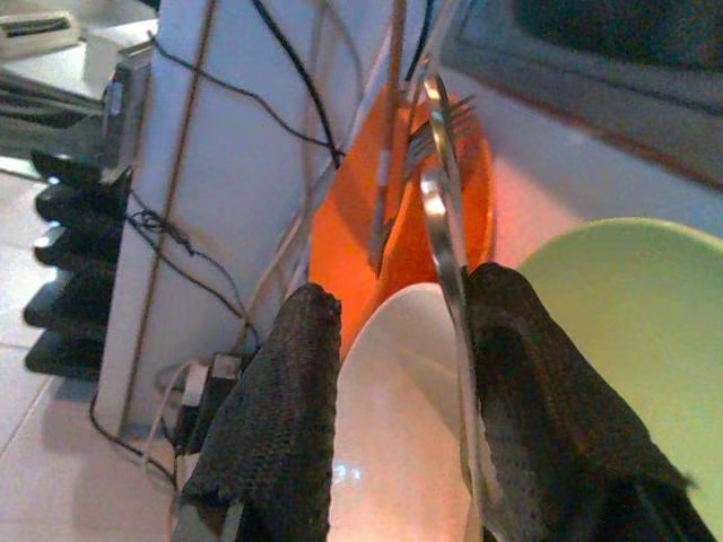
Q: Give the depth of the surface at (109, 507) relative to the camera. (in centimeters) Tell me briefly.
A: About 60.1 centimetres from the camera.
Q: How far is the white bowl at (395, 453) to the surface at (270, 176), in centimeters? Tell me briefly.
A: It comes to 34.4 centimetres.
Q: For the log: distance between the surface at (109, 507) and the surface at (343, 189), in centimeters? Tell me briefly.
A: It's about 54.8 centimetres.
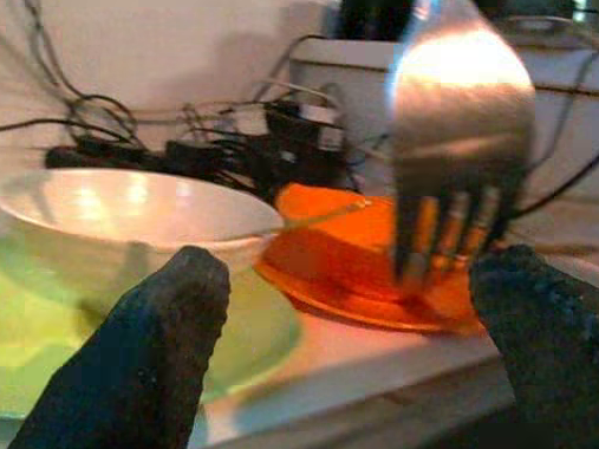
Q: Give the depth of the surface at (108, 255) relative to the camera. (in centimeters) Tell me briefly.
A: About 21.1 centimetres from the camera.
Q: How far is the surface at (108, 255) to the surface at (545, 434), in centimeters? Tell me briefly.
A: It comes to 18.4 centimetres.
Q: For the log: distance between the surface at (186, 381) and the surface at (150, 352), in centimeters? Tell me briefly.
A: It's about 1.1 centimetres.
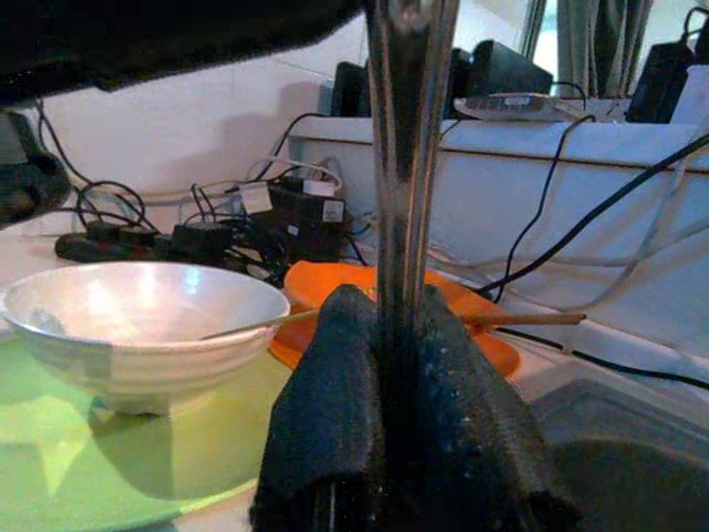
Q: Give the depth of the surface at (108, 194) relative to the camera. (in centimeters) Tell me briefly.
A: About 67.7 centimetres from the camera.
Q: How far is the surface at (108, 194) to the slim shiny metal utensil handle at (409, 166), in centimeters? Tell me briefly.
A: It comes to 72.8 centimetres.
Q: For the log: distance between the surface at (166, 331) and the surface at (357, 242), in centimeters? Tell me briefly.
A: It's about 42.8 centimetres.
